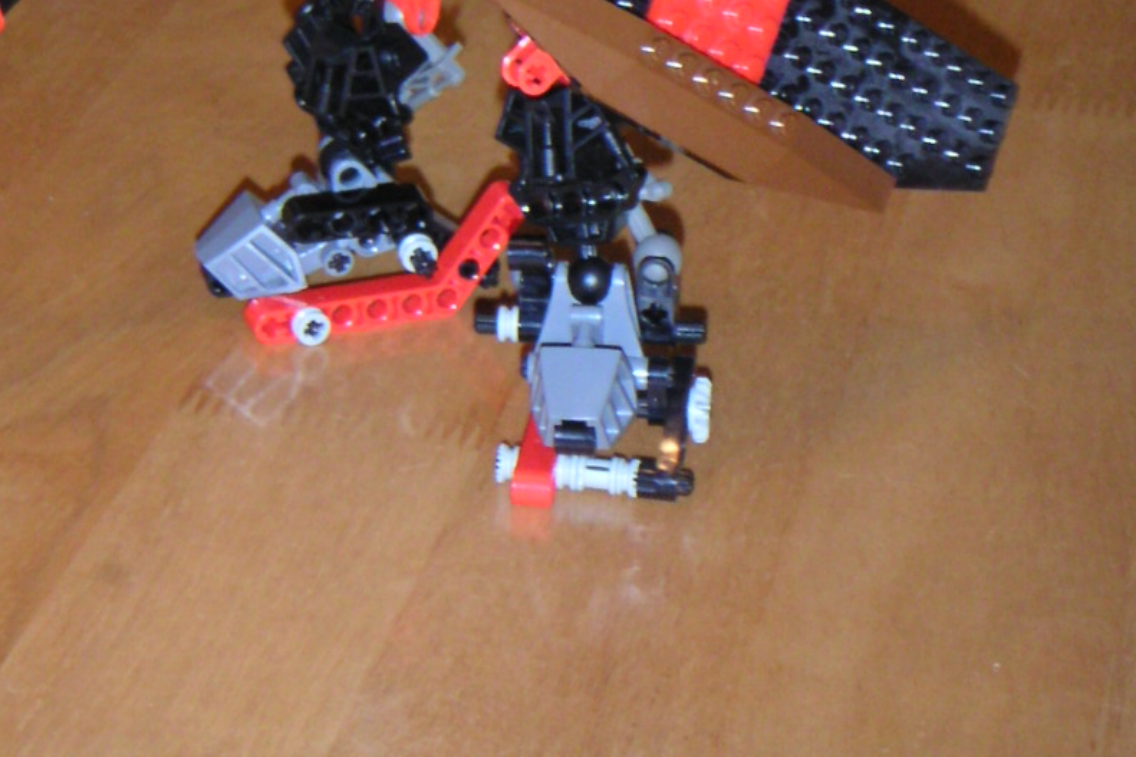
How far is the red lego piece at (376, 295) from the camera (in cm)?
89.6
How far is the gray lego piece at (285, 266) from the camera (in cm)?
90.0
